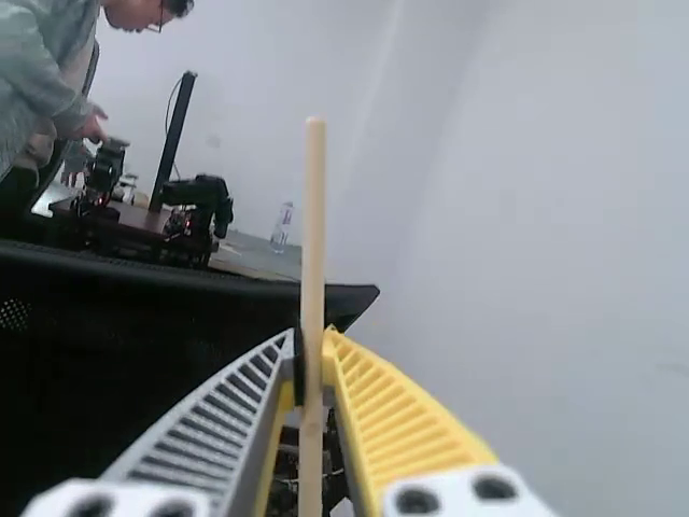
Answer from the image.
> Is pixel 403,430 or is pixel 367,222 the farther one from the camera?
pixel 367,222
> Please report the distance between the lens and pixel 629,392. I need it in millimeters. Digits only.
764
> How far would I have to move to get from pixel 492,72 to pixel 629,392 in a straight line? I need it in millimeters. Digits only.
904
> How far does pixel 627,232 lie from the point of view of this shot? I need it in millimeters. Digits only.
833
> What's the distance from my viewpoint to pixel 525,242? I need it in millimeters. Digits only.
1054
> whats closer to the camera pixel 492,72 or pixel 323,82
pixel 492,72
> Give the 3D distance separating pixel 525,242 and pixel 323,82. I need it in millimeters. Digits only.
1013
